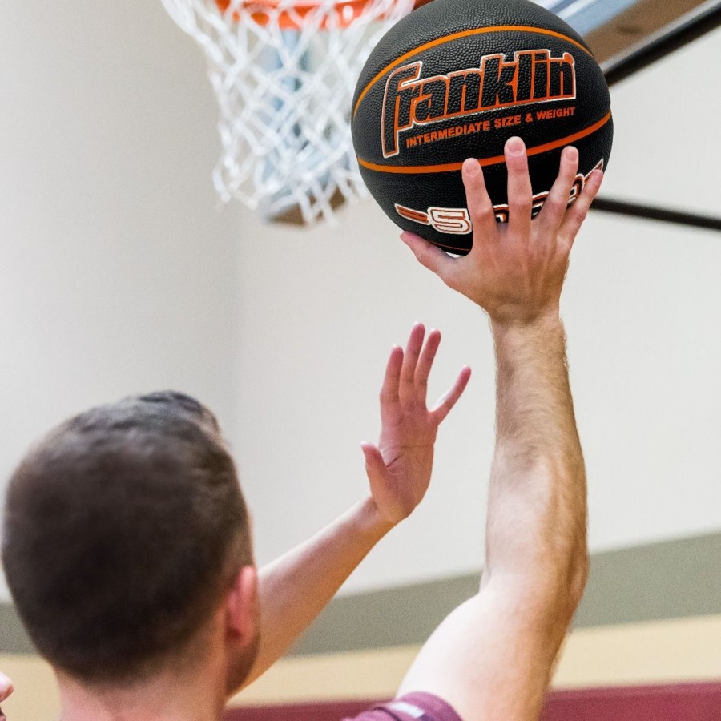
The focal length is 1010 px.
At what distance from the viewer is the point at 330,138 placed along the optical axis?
3.57 meters

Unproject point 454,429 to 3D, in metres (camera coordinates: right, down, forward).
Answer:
(0.38, 0.28, 4.11)

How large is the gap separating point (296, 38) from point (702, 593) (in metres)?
2.27

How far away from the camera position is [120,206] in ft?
17.7

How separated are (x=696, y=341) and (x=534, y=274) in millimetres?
2162

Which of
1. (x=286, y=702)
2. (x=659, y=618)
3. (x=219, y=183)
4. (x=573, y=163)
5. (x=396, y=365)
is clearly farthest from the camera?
(x=219, y=183)

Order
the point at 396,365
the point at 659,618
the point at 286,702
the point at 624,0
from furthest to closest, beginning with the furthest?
the point at 286,702 → the point at 659,618 → the point at 624,0 → the point at 396,365

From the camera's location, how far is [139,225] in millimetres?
5438

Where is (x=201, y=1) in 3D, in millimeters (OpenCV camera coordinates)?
(-596, -1346, 3799)

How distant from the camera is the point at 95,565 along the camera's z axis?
859 mm

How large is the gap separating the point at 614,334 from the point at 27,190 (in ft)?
10.2

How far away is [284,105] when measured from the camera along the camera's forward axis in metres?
3.68

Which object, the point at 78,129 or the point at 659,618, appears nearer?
the point at 659,618

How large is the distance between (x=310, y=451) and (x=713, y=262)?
240cm

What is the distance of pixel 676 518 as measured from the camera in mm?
3174

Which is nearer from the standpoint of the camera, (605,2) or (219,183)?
(605,2)

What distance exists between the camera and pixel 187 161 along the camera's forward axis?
5656 mm

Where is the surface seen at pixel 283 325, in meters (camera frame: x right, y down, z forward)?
(-0.40, -0.18, 5.30)

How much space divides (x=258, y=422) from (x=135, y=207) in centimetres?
133

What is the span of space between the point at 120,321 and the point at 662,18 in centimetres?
389

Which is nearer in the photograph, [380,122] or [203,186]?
[380,122]

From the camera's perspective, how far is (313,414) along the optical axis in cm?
498

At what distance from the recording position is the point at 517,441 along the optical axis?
1.11 meters
